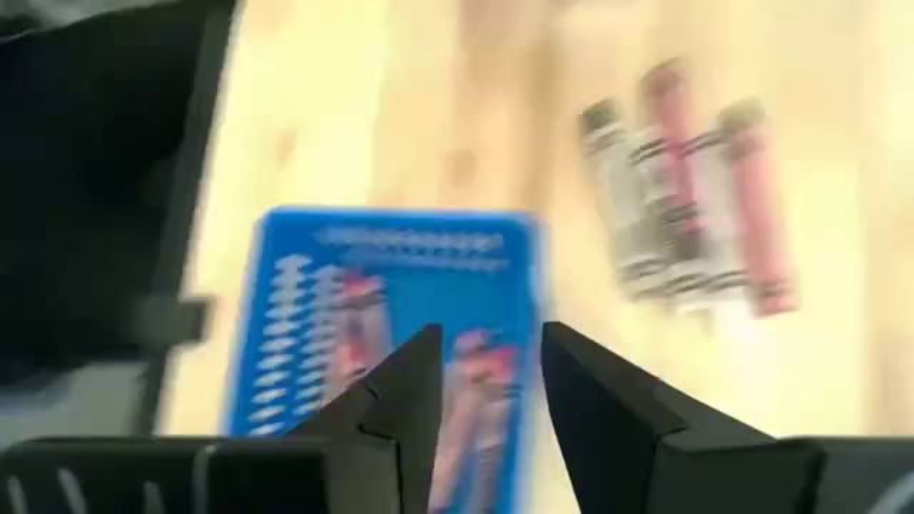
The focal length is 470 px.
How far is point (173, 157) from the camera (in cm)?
28.0
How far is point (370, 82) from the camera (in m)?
0.255
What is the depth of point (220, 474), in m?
0.035
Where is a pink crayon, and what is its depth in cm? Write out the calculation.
Pixel: (740, 119)
Opposite edges: (739, 106), (775, 313)
Apparent size = √((775 − 739)² + (313 − 106)²) = 210 px
True size ≈ 9.1 cm
Depth = focal length × true size ÷ apparent size = 470 × 9.1 ÷ 210 = 20.4 cm
